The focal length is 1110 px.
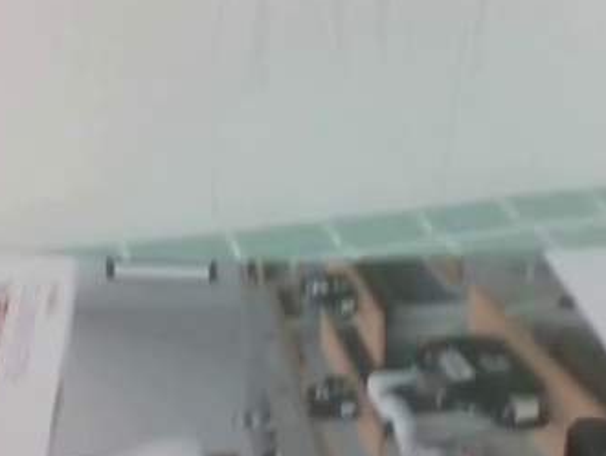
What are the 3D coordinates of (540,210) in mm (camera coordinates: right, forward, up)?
(120, 565, 9)

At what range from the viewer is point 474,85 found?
1.760 ft

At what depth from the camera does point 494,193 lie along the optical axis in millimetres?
574

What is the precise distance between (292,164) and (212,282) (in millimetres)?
81

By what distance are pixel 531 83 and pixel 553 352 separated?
163mm

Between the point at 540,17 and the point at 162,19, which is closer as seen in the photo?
the point at 162,19

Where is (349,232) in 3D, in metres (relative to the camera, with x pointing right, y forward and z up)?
(0.022, 0.518, -0.002)

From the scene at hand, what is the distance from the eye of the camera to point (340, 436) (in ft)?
1.238

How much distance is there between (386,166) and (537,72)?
0.088 meters

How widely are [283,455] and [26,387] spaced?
0.090m

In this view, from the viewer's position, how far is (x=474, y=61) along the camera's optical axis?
0.530 m

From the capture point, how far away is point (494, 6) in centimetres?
51.9

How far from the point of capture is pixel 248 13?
18.30 inches

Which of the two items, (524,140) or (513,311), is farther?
(524,140)

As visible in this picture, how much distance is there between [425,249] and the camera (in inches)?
20.09

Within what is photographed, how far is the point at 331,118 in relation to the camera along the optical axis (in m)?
0.509

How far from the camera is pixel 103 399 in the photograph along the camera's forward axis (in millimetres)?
374

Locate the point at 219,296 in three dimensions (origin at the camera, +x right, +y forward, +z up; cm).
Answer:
(-3.4, 45.0, -2.8)

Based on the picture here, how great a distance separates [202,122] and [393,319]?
0.119 m

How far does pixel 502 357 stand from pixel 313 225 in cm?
12.7

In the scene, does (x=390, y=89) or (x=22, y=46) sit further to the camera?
(x=390, y=89)
